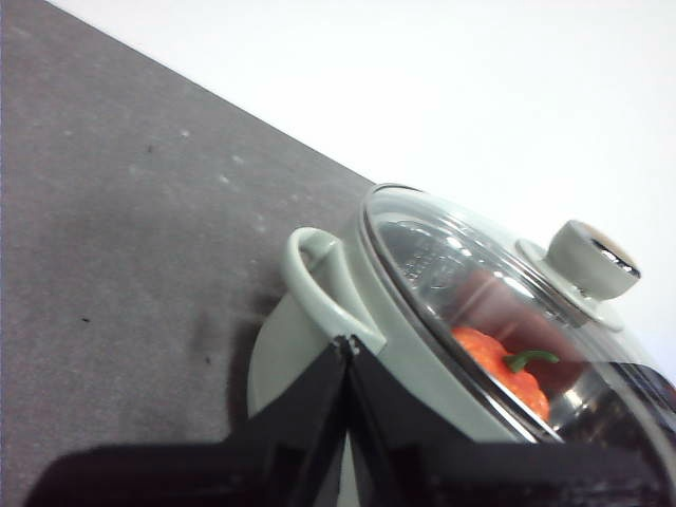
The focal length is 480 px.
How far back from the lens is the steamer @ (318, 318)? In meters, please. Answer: 0.194m
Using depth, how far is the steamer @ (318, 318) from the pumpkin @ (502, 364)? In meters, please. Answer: 0.161m
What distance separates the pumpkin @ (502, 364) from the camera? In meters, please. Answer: 0.303m
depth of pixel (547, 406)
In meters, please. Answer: 0.313m
